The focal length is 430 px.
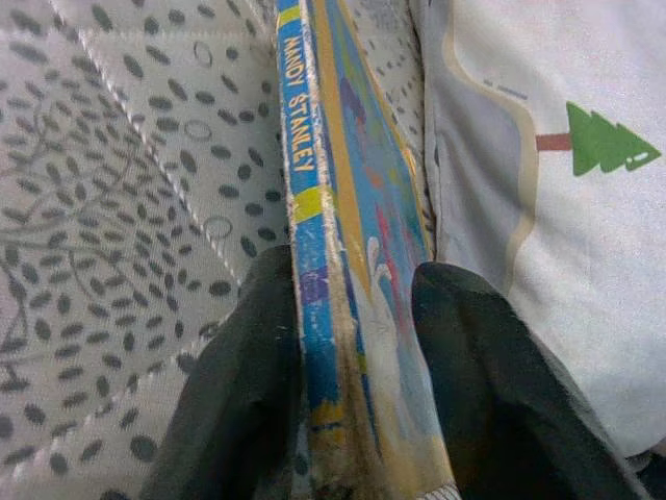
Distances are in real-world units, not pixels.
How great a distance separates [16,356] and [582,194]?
238mm

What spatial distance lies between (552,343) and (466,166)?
0.120 meters

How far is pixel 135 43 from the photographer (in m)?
0.152

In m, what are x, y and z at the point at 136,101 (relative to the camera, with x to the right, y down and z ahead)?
(-0.067, -0.050, 0.144)

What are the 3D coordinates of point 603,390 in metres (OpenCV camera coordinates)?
(0.127, 0.066, 0.196)

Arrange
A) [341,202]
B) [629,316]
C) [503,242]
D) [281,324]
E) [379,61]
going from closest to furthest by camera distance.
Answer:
[281,324]
[341,202]
[629,316]
[503,242]
[379,61]

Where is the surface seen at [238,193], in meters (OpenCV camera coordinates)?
(-0.036, -0.021, 0.161)

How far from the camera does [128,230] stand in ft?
0.416

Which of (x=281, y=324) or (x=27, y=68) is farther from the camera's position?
(x=27, y=68)

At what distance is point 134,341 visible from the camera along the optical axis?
0.117 m

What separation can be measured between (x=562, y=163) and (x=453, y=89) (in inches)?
4.08

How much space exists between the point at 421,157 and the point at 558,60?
9.8 cm

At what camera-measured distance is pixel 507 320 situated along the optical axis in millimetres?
70

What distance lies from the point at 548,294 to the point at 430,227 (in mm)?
77

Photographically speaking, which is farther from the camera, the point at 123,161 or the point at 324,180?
the point at 123,161

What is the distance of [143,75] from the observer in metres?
0.149

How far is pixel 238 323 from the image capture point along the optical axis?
0.227ft

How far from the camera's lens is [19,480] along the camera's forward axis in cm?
9.3

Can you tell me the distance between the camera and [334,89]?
12.2 centimetres

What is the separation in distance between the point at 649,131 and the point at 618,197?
0.047 m

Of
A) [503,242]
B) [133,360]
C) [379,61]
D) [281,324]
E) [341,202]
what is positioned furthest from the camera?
[379,61]

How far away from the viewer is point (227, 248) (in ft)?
0.488
